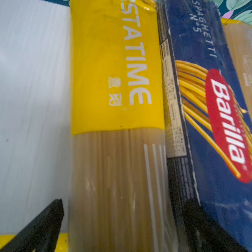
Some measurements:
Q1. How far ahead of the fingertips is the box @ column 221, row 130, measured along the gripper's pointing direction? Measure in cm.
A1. I'd say 2.7 centimetres.

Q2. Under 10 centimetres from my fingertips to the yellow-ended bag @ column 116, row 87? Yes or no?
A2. yes

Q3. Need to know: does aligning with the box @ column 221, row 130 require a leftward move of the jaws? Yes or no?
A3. no

